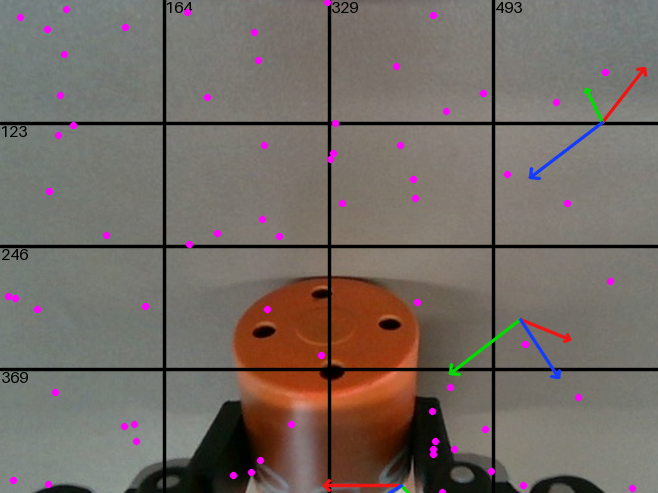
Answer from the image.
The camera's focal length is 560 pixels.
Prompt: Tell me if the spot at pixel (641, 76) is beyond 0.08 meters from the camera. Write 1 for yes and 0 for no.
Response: 1

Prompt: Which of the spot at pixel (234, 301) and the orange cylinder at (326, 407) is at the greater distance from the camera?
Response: the spot at pixel (234, 301)

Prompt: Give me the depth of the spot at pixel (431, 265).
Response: about 0.149 meters

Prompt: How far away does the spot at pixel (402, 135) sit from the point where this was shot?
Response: about 0.132 meters

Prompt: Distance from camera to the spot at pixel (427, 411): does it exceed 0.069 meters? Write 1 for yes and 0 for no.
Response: 1

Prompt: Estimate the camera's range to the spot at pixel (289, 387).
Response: about 0.120 meters

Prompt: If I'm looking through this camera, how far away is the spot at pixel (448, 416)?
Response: about 0.177 meters

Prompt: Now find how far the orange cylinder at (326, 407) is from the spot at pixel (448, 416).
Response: about 0.073 meters

